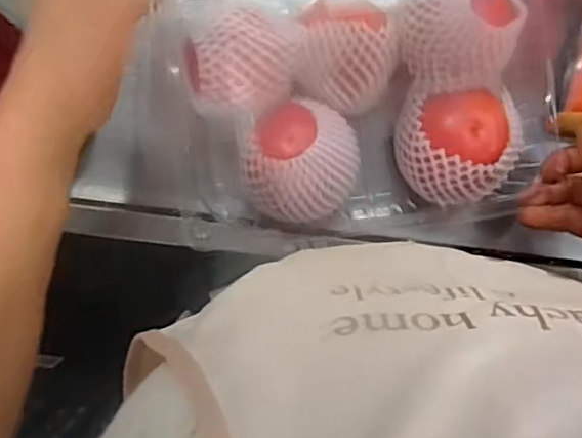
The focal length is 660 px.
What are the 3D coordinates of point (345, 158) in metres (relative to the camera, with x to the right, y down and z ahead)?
(0.038, -0.041, 0.445)

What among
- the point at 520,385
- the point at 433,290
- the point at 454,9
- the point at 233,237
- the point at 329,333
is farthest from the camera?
the point at 233,237

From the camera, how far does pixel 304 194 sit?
43.8cm

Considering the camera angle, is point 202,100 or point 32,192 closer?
point 32,192

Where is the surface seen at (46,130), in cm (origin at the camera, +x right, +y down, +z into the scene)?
(-12.1, -4.4, 33.8)

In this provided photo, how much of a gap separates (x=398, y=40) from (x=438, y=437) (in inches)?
12.21

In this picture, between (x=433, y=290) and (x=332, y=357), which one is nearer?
(x=332, y=357)

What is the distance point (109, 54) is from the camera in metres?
0.347

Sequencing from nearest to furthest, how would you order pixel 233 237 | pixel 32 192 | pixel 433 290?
pixel 433 290, pixel 32 192, pixel 233 237

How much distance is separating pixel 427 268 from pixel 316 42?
0.190m

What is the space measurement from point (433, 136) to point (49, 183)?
0.781 feet

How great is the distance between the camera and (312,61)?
435 mm

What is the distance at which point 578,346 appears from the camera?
0.227m

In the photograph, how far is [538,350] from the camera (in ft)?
0.735

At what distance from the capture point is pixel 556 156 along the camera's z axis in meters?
0.454

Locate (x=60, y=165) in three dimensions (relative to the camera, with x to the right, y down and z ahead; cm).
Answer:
(-11.8, -2.8, 35.0)

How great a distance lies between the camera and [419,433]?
0.199 m

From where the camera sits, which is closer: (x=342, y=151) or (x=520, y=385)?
(x=520, y=385)

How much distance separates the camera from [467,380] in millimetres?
213

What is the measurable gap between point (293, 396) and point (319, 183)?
0.237 m

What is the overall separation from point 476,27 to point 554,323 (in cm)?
23.6

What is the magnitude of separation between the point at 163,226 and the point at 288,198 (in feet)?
0.344

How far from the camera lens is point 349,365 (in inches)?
8.75
